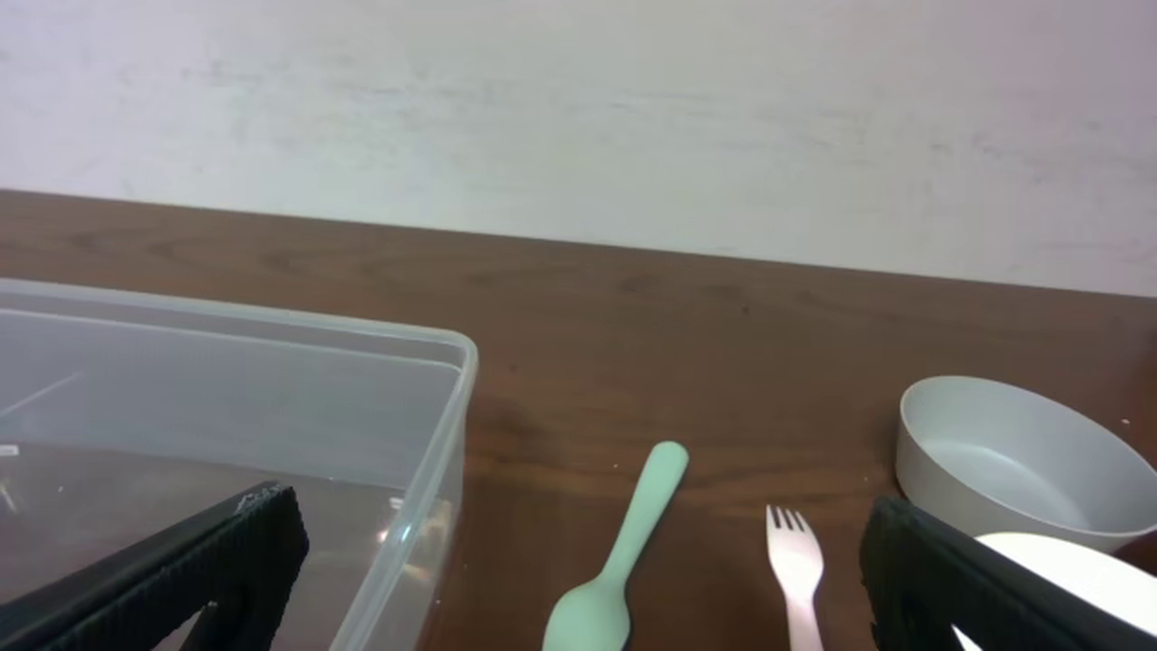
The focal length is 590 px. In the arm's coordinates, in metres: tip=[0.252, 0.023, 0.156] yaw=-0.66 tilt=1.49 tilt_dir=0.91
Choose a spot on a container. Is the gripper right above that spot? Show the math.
Container: at (178, 398)
Going straight down, the gripper lands: below the picture
Offset right in the picture ≈ -0.209 m
Offset up in the picture ≈ 0.182 m
Picture right, in the arm's axes = (cos(yaw), sin(yaw)) = (cos(-0.66), sin(-0.66)) = (0.790, -0.613)
Picture up, in the arm's axes = (-sin(yaw), cos(yaw)) = (0.613, 0.790)
Move = offset right × picture right + offset up × picture up = -0.209 × (0.790, -0.613) + 0.182 × (0.613, 0.790) = (-0.054, 0.272) m
Goal = tip + move = (0.252, 0.023) + (-0.054, 0.272) = (0.198, 0.295) m
Distance to move = √((-0.054)² + 0.272²) = 0.277 m
Lined up (within 0.02 m)? 0.277 ≥ 0.02, so no
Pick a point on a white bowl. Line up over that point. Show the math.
White bowl: at (1009, 467)
Going straight down, the gripper lands: below the picture
Offset right in the picture ≈ 0.273 m
Offset up in the picture ≈ 0.208 m
Picture right, in the arm's axes = (cos(yaw), sin(yaw)) = (cos(-0.66), sin(-0.66)) = (0.790, -0.613)
Picture up, in the arm's axes = (-sin(yaw), cos(yaw)) = (0.613, 0.790)
Move = offset right × picture right + offset up × picture up = 0.273 × (0.790, -0.613) + 0.208 × (0.613, 0.790) = (0.343, -0.003) m
Goal = tip + move = (0.252, 0.023) + (0.343, -0.003) = (0.595, 0.020) m
Distance to move = √(0.343² + (-0.003)²) = 0.343 m
Lined up to begin with (within 0.02 m)? 0.343 ≥ 0.02, so no
